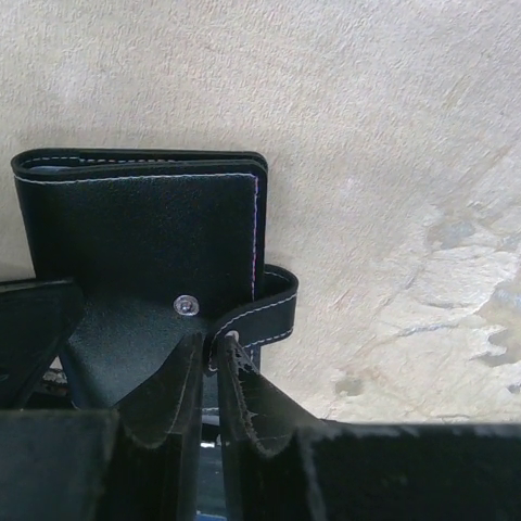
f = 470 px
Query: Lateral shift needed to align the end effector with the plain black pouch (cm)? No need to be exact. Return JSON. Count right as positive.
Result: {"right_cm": -2}
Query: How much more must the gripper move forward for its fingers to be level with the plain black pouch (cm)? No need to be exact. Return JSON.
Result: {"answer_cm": 3}
